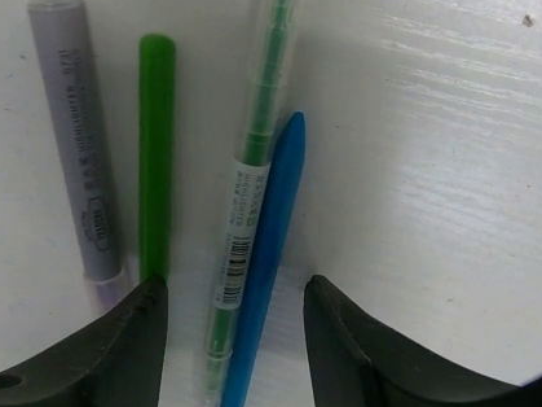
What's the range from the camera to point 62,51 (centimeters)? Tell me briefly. The distance from the camera to point 62,51 is 12.1 centimeters.
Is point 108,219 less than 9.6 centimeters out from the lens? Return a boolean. False
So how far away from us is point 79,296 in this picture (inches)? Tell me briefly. Point 79,296 is at a depth of 6.4 inches.
